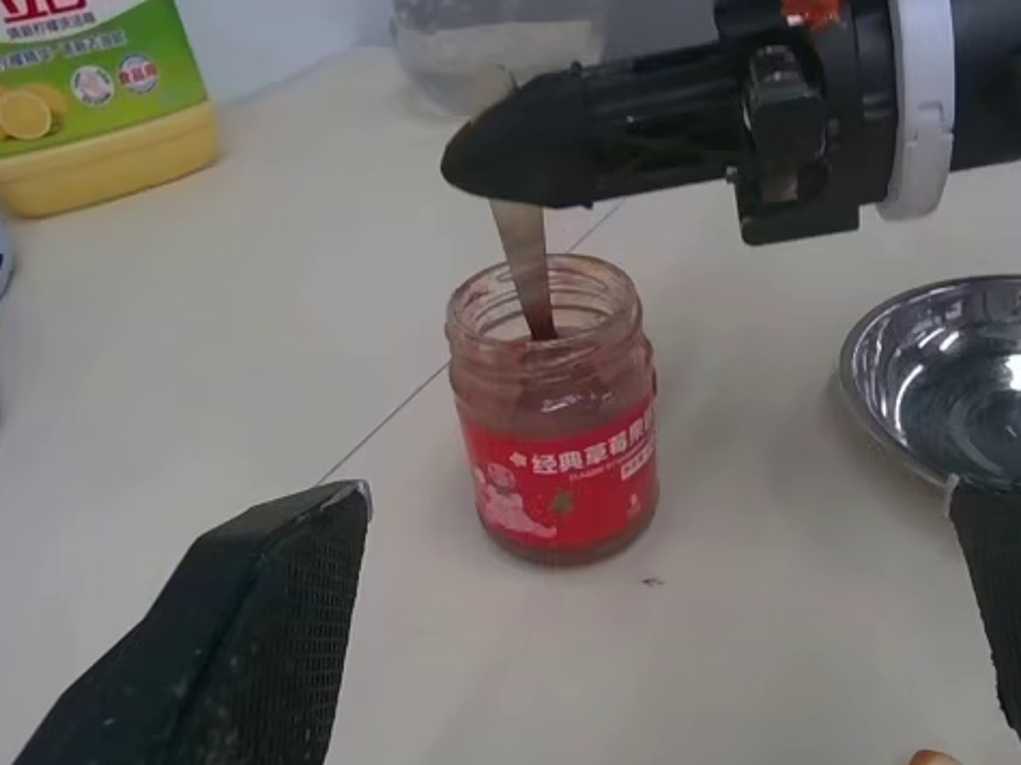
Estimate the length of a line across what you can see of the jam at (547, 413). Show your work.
Physical size ≈ 5.3 cm
Edge pixels: (462, 427), (653, 396)
Apparent size = √((653 − 462)² + (427 − 396)²) = 193 px
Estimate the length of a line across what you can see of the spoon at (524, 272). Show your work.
Physical size ≈ 3.6 cm
Edge pixels: (516, 204), (532, 338)
Apparent size = √((532 − 516)² + (338 − 204)²) = 135 px
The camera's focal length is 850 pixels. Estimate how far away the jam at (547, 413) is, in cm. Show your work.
Distance = focal length × physical size / apparent size = 850 × 5.3 / 193 = 23.3 cm
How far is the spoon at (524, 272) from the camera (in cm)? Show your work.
Distance = focal length × physical size / apparent size = 850 × 3.6 / 135 = 22.7 cm
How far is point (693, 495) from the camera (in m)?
0.285
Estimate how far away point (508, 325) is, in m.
0.229
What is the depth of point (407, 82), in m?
0.704
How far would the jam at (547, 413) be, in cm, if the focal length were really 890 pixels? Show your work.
Distance = focal length × physical size / apparent size = 890 × 5.3 / 193 = 24.4 cm
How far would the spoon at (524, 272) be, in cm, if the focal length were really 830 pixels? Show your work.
Distance = focal length × physical size / apparent size = 830 × 3.6 / 135 = 22.1 cm
